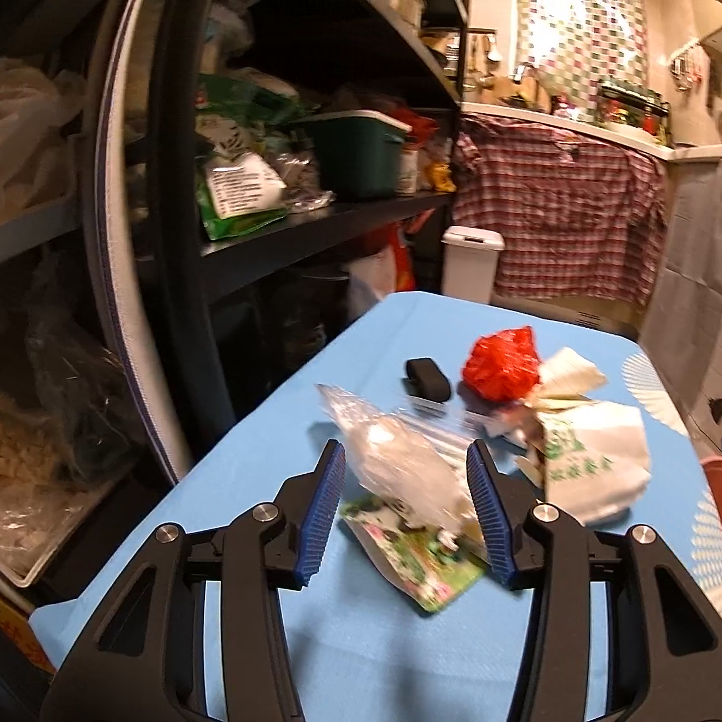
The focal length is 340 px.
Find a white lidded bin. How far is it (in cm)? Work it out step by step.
Pixel: (471, 261)
Opposite edges: (443, 258), (496, 269)
Size in pixels = sqrt((496 - 443)^2 + (269 - 258)^2) = 54 px
Actual size: about 17.4 cm
Depth = focal length * actual size / size in pixels = 340 * 17.4 / 54 = 109.6 cm
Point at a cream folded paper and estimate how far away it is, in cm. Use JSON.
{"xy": [568, 370], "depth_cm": 28.3}
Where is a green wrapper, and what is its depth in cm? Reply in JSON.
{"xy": [423, 561], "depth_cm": 18.2}
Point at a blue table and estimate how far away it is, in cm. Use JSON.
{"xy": [384, 655], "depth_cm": 13.8}
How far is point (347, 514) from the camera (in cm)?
20.8
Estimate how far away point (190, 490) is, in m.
0.213
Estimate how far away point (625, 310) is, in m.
1.184
